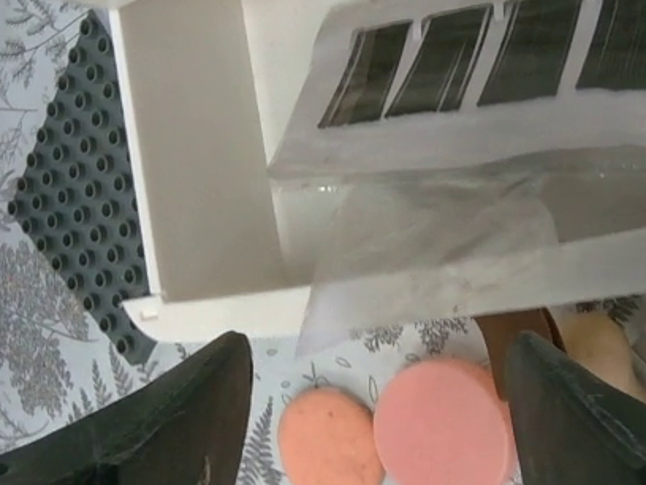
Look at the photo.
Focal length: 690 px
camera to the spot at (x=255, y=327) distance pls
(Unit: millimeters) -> 212
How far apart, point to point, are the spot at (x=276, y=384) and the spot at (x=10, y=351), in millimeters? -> 206
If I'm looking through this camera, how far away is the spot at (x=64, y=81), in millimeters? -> 368
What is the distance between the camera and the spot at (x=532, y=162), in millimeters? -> 180
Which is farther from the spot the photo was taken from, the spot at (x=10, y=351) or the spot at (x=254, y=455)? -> spot at (x=10, y=351)
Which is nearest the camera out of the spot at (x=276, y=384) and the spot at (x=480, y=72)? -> spot at (x=480, y=72)
